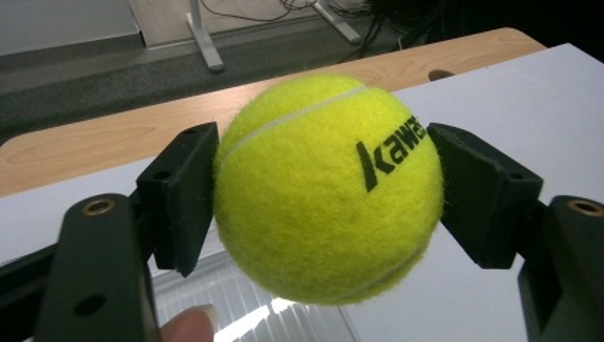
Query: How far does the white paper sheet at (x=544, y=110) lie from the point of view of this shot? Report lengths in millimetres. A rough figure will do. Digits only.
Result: 399
